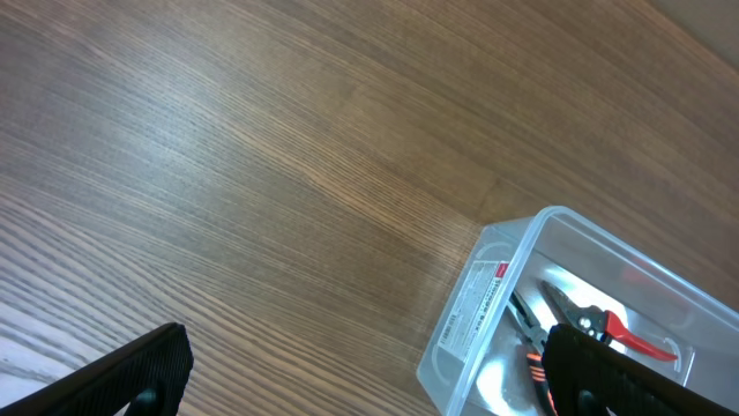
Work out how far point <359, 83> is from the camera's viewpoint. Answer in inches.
Close to 13.7 inches.
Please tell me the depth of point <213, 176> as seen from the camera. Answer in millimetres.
About 314 millimetres from the camera.
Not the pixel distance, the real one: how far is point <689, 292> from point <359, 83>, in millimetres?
I get 328 millimetres.
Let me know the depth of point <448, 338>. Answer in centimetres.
The depth is 30.7 centimetres.
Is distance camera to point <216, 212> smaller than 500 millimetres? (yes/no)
Yes
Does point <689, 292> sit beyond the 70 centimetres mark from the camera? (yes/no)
No
